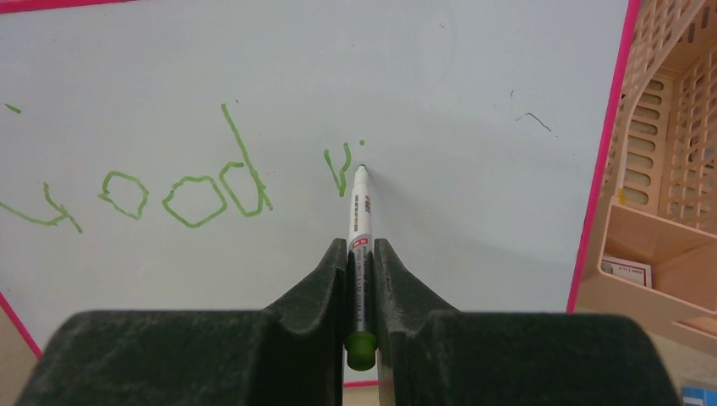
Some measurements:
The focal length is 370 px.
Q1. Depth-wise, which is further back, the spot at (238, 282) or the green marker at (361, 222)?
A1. The spot at (238, 282)

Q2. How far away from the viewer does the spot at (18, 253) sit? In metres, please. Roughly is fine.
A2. Roughly 0.25 metres

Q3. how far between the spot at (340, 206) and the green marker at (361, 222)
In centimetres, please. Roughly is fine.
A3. Roughly 7 centimetres

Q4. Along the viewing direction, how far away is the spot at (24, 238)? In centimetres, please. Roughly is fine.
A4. Roughly 24 centimetres

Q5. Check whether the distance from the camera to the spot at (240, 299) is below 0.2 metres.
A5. No

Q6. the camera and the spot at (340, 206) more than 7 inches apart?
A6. Yes

